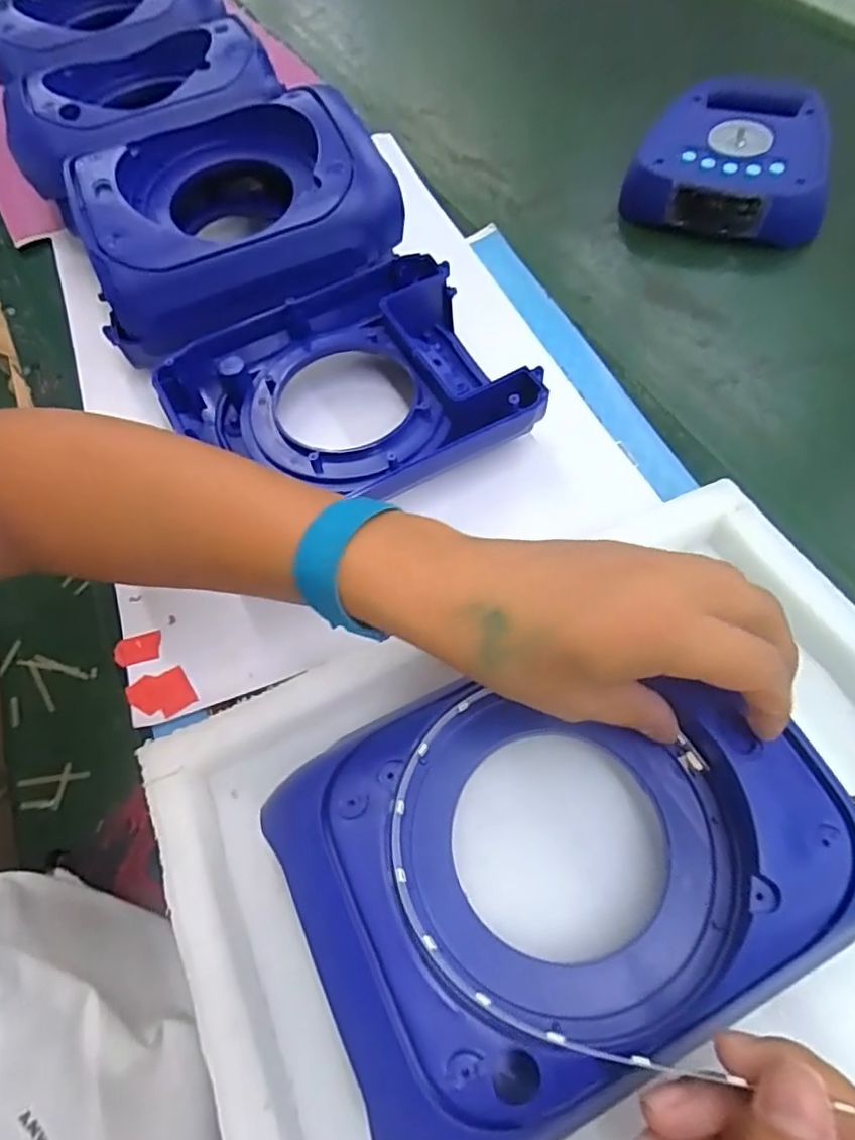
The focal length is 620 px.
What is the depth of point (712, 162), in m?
0.539
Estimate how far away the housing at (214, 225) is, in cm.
46.8
